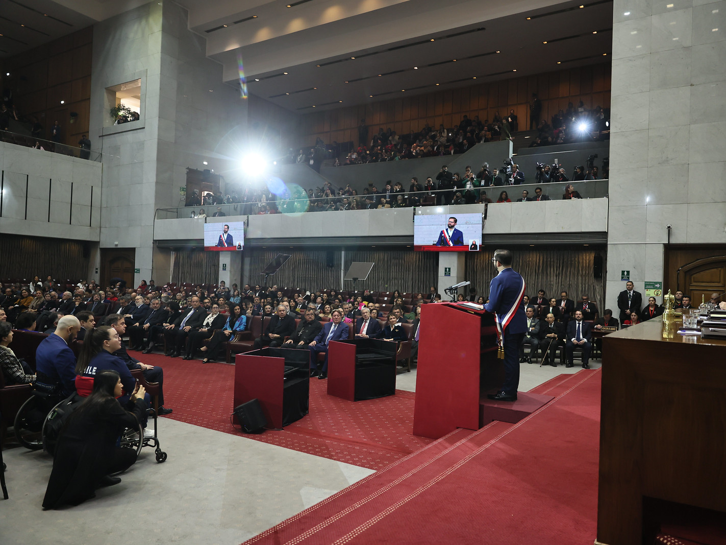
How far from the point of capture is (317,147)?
21.6 metres

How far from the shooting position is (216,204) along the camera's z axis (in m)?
17.9

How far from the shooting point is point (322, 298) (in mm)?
12233

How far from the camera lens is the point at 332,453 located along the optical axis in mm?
4352

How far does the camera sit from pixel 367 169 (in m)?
18.5

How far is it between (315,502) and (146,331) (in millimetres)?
8336

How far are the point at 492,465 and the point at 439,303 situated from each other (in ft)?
5.76

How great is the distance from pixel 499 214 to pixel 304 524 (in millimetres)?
11014

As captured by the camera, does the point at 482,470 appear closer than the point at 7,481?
Yes

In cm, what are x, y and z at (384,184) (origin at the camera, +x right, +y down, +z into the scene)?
(79, -320, 1786)

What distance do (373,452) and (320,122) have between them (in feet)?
76.5

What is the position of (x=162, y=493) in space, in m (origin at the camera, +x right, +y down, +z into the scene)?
(-1.42, 1.56, 3.51)

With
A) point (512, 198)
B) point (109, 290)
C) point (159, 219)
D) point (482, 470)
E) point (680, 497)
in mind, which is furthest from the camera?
point (159, 219)

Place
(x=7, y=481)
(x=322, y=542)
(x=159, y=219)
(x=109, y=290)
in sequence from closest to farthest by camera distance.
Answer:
(x=322, y=542), (x=7, y=481), (x=109, y=290), (x=159, y=219)

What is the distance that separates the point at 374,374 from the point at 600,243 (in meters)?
7.48

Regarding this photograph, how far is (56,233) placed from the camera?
18998 millimetres

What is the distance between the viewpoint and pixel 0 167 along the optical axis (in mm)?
17206

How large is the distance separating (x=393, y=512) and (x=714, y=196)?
10.5 m

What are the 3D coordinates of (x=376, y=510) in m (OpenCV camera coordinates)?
(0.07, 1.14, 2.34)

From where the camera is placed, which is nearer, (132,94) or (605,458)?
(605,458)

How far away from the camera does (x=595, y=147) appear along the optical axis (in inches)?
511

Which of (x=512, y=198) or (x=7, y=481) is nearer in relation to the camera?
(x=7, y=481)

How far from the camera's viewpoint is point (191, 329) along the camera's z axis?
9.80 meters
